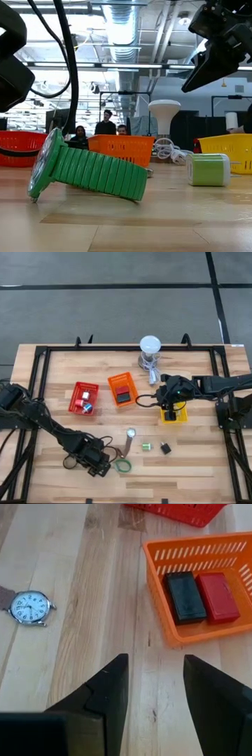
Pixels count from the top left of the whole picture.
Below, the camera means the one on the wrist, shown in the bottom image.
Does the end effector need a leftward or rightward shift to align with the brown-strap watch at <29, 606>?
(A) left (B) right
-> A
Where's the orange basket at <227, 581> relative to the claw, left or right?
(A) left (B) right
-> B
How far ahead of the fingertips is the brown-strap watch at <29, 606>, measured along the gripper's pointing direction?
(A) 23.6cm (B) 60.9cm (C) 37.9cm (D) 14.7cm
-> D
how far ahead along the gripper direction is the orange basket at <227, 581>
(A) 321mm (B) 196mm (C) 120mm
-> B
